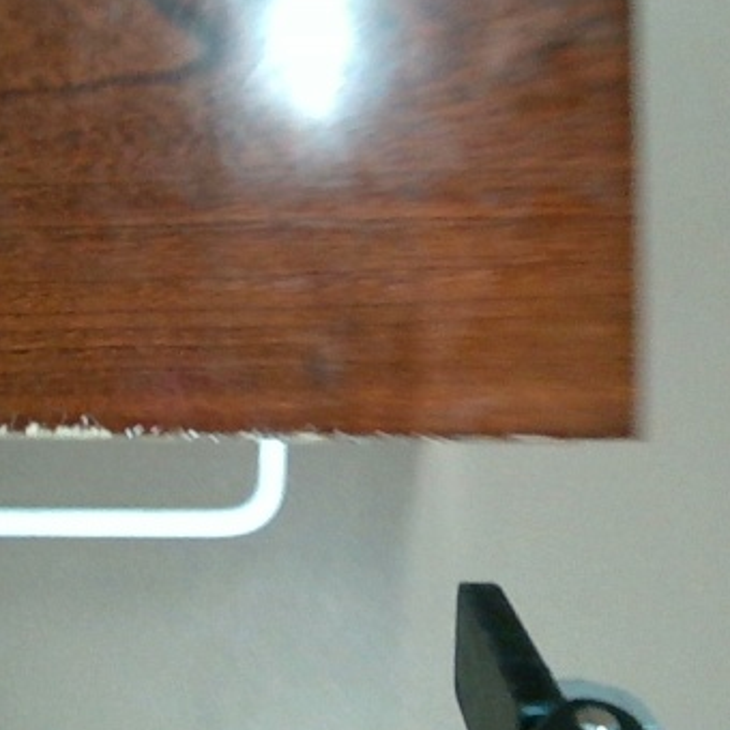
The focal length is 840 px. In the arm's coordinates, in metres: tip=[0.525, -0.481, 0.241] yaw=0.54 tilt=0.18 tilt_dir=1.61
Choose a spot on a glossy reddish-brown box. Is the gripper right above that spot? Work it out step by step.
Glossy reddish-brown box: pixel (106, 110)
Going straight down, the gripper lands at: (205, 533)
Error right in the picture ~ -0.025 m
Error up in the picture ~ 0.118 m
Picture right, in the arm's axes = (cos(yaw), sin(yaw)) = (cos(0.54), sin(0.54)) = (0.858, 0.514)
Picture up, in the arm's axes = (-sin(yaw), cos(yaw)) = (-0.514, 0.858)
Move = error right * picture right + error up * picture up = -0.025 * (0.858, 0.514) + 0.118 * (-0.514, 0.858) = (-0.082, 0.088) m
Target = tip + move = (0.525, -0.481) + (-0.082, 0.088) = (0.443, -0.393) m
Distance to move = sqrt((-0.082)**2 + 0.088**2) = 0.120 m
Lined up (within 0.02 m)? 0.120 >= 0.02, so no
